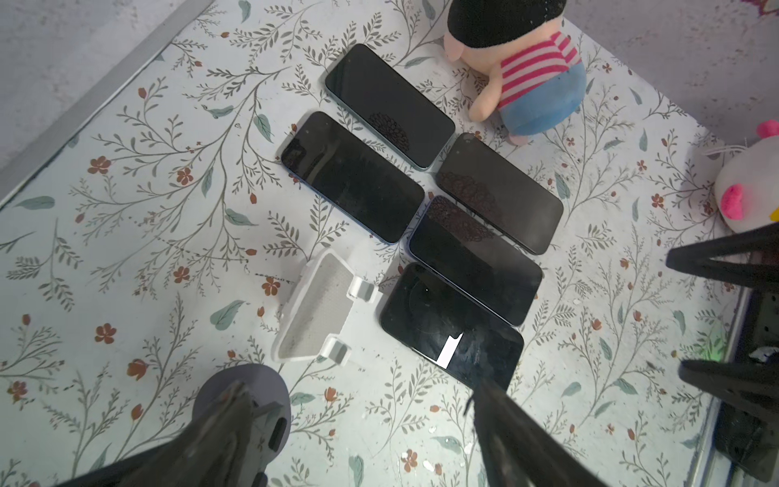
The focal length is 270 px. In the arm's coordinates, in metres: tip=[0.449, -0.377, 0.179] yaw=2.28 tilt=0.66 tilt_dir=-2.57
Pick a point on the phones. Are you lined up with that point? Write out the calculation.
Phones: at (353, 177)
Going straight down, the gripper lands at: (344, 333)
Error right in the image ~ 0.008 m
Error up in the image ~ 0.147 m
Image right, in the arm's axes = (cos(yaw), sin(yaw)) = (cos(2.28), sin(2.28)) = (-0.651, 0.759)
Image up, in the arm's axes = (-sin(yaw), cos(yaw)) = (-0.759, -0.651)
Move = error right * image right + error up * image up = 0.008 * (-0.651, 0.759) + 0.147 * (-0.759, -0.651) = (-0.117, -0.090) m
Goal = tip + move = (0.449, -0.377) + (-0.117, -0.090) = (0.332, -0.467) m
Distance to move = sqrt((-0.117)**2 + (-0.090)**2) = 0.148 m
Lined up (within 0.02 m)? 0.148 >= 0.02, so no
